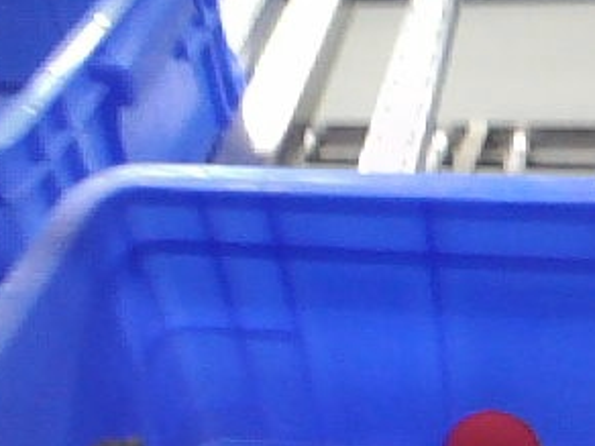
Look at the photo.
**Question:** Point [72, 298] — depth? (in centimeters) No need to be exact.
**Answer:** 39

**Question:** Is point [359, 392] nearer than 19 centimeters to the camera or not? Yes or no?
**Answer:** no

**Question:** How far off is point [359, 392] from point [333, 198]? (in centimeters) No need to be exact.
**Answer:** 11

